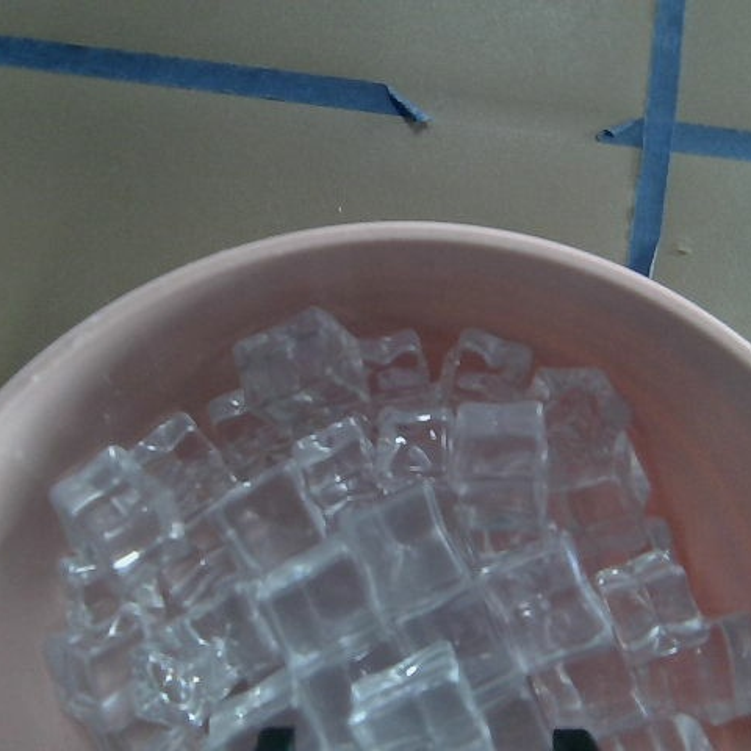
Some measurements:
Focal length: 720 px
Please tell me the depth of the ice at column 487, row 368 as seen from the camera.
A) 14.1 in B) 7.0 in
B

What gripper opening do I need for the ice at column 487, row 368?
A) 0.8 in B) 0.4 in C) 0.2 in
A

